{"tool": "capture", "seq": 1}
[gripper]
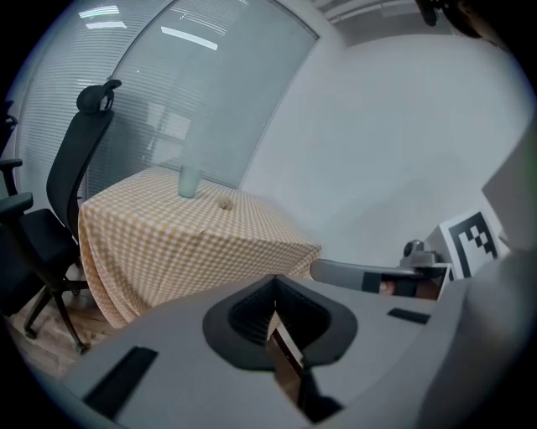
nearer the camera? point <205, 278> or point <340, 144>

Point <205, 278>.

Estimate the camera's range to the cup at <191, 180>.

Around 366 millimetres.

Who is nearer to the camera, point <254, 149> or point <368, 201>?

Point <368, 201>.

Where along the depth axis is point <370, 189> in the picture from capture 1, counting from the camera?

Around 414 millimetres.

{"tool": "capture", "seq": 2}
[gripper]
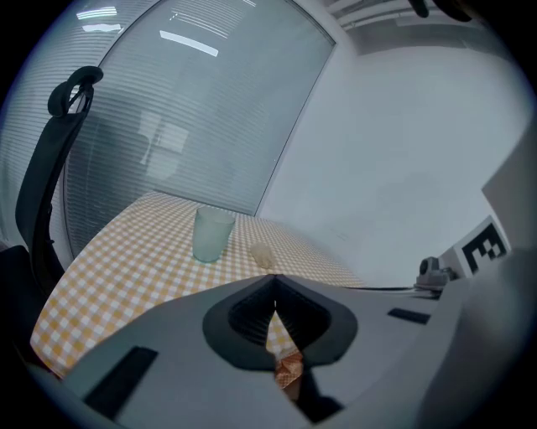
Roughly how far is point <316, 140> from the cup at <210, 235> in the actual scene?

Around 818 millimetres.

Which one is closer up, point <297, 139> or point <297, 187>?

Point <297, 139>.

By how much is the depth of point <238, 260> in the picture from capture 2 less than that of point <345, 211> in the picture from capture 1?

199 millimetres.

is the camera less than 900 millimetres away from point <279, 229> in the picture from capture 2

Yes.

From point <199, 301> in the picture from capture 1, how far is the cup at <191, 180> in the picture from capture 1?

Around 402 millimetres.

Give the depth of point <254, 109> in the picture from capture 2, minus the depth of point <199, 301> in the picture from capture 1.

453 millimetres.

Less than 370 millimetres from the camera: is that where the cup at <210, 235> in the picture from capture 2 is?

Yes.

